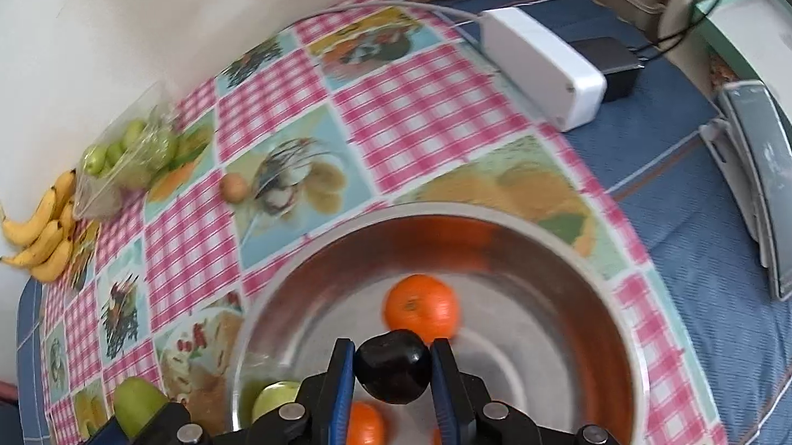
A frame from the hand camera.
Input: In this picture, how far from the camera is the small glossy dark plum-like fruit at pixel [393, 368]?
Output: roughly 10.6 cm
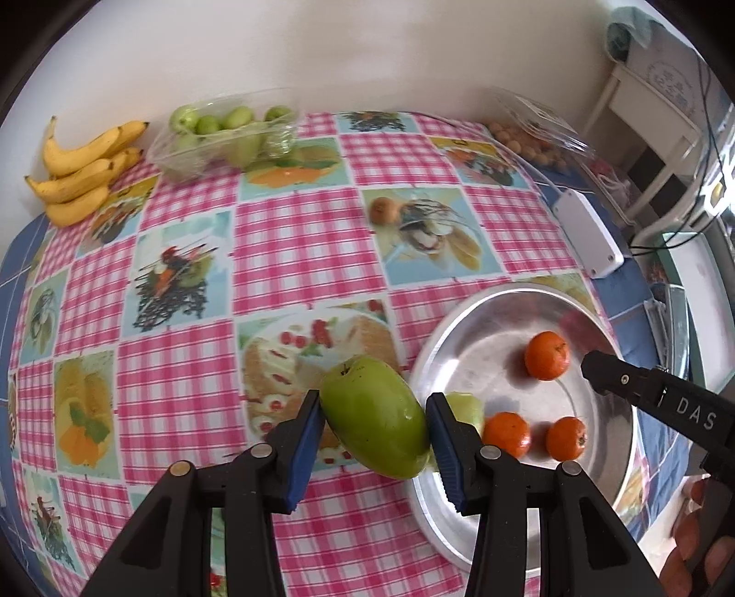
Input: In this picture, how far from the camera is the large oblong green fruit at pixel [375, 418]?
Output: roughly 9.2 cm
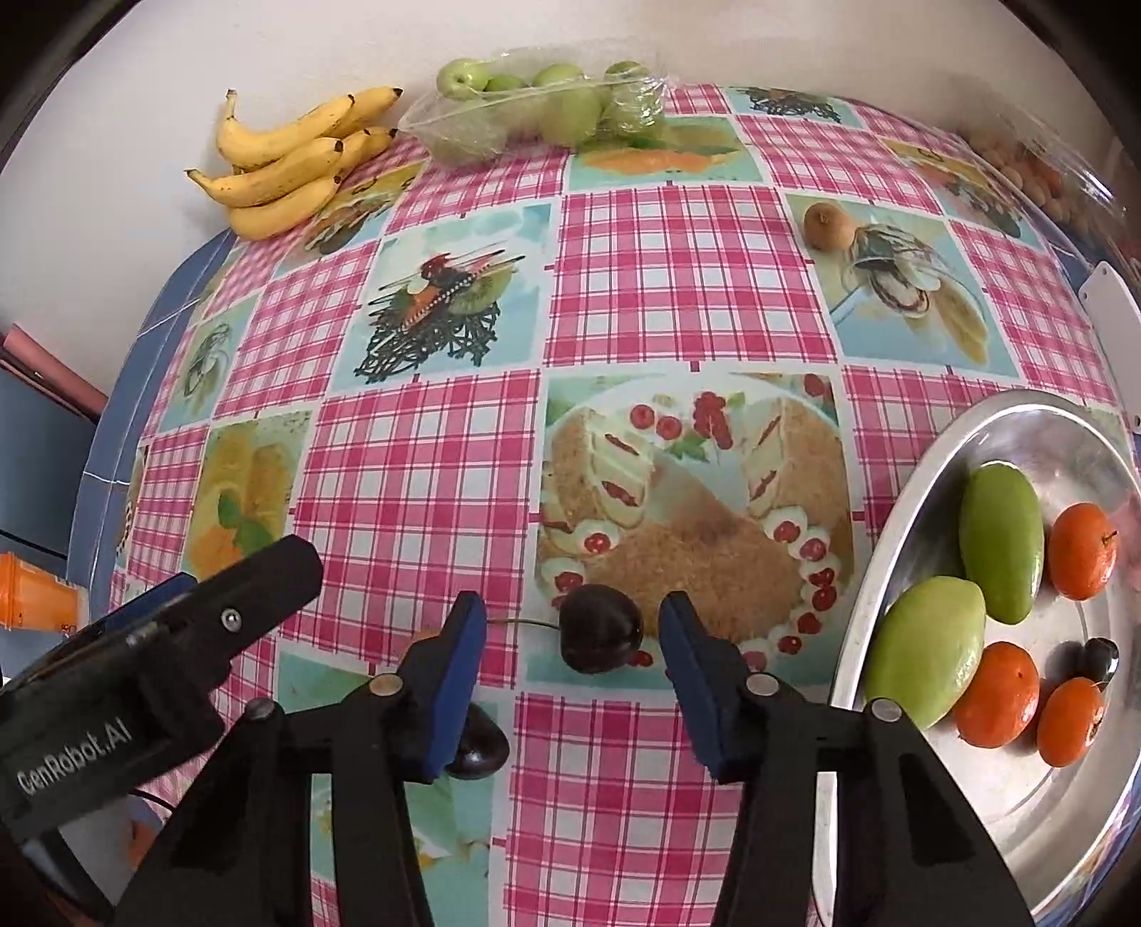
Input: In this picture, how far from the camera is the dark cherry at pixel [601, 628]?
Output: roughly 12.1 cm
